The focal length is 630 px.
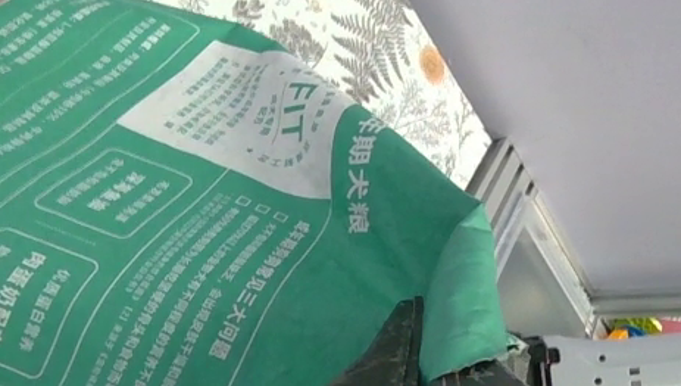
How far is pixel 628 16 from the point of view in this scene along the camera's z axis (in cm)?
58.6

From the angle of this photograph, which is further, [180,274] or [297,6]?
[297,6]

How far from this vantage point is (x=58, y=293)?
169mm

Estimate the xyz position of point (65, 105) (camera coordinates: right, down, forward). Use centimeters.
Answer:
(-8.1, -2.6, 20.8)

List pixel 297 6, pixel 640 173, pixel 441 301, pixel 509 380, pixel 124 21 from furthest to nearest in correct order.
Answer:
1. pixel 640 173
2. pixel 297 6
3. pixel 124 21
4. pixel 441 301
5. pixel 509 380

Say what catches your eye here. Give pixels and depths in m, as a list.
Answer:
- teal pet food pouch (112, 212): 0.183 m

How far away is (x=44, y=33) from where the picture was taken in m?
0.226

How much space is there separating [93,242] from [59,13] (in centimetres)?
9.6

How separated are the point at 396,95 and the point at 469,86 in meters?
0.142

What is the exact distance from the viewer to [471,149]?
713 mm

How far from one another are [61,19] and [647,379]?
17.60 inches

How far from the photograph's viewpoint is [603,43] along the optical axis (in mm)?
618

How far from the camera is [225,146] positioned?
198mm

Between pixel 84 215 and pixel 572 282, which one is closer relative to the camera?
pixel 84 215

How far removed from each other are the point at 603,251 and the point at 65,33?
2.455 feet

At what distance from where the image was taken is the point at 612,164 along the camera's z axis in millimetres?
712

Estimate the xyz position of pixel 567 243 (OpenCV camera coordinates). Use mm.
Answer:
(313, 69, 835)

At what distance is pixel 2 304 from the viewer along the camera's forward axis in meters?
0.168
